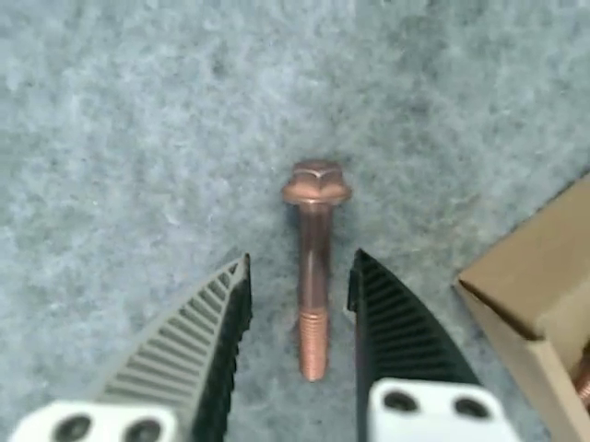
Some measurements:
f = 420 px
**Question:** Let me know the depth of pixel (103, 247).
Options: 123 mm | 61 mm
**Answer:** 123 mm

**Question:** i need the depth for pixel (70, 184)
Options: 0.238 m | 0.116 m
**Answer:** 0.116 m

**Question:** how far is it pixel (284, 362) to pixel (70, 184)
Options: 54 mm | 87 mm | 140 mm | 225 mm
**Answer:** 87 mm

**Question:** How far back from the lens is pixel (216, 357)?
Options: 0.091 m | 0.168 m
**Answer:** 0.091 m

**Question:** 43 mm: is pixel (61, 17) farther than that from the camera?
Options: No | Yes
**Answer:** Yes

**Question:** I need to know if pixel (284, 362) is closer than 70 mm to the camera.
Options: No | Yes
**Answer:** No

